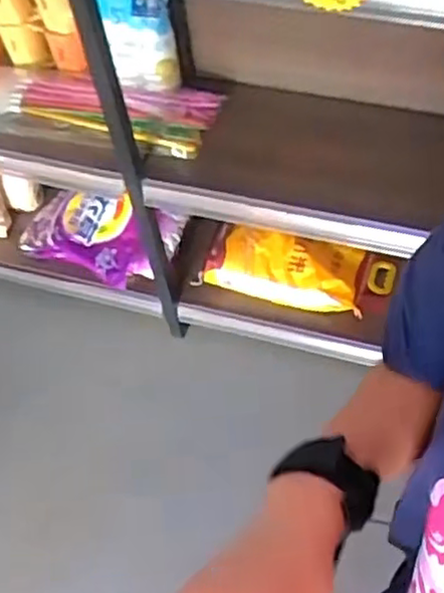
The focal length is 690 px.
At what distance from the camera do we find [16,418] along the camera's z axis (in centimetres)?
150.3

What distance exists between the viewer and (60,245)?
5.308 feet

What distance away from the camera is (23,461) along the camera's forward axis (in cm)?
148.5

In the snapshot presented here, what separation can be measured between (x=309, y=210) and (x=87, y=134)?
44.5 centimetres

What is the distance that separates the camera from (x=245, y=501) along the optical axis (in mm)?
1511

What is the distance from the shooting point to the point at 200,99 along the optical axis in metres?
1.35

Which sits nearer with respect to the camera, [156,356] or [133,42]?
[133,42]

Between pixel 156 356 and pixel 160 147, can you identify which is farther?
pixel 156 356

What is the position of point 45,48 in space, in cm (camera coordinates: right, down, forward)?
(-34.1, -47.6, 143.6)

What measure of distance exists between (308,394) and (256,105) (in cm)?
61.9

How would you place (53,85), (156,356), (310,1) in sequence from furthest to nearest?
(156,356) → (53,85) → (310,1)

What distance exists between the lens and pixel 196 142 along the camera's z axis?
1.30m

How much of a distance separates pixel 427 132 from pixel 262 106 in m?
0.31

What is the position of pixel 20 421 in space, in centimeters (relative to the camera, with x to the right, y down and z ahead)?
(-43.5, 27.4, 150.1)

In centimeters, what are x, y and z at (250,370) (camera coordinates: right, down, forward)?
(6.5, 16.8, 153.9)

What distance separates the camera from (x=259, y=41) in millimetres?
1211

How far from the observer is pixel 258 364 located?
153.9cm

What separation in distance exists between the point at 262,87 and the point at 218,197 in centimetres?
23.7

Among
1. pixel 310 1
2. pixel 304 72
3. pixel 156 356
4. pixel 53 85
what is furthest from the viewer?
pixel 156 356

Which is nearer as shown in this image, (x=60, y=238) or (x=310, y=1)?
(x=310, y=1)

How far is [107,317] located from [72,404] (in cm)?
21.3

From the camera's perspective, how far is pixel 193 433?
1537 mm

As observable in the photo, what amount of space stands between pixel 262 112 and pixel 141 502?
855mm
